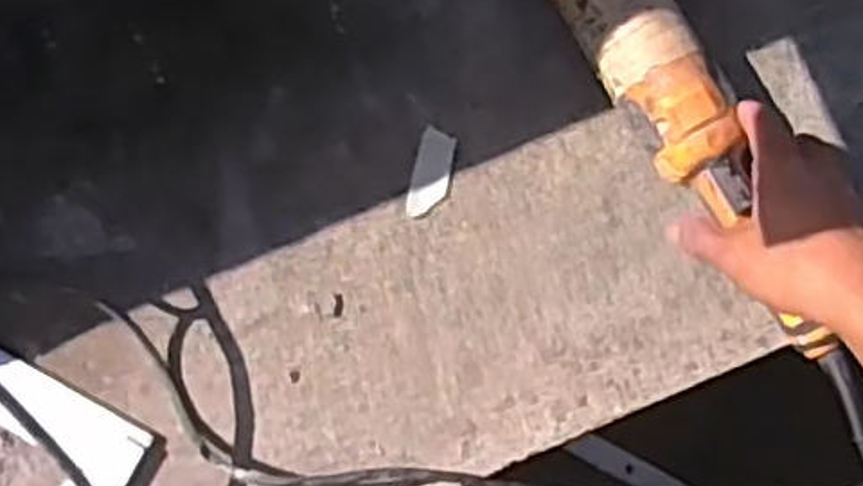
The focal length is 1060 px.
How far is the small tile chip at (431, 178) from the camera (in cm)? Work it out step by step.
Opposite edges: (435, 126), (412, 219)
Real size ~ 6.4 cm
Apparent size = sqrt((435 - 412)**2 + (219 - 126)**2) = 96 px
Distance = focal length * real size / apparent size = 1060 * 6.4 / 96 = 70.7 cm
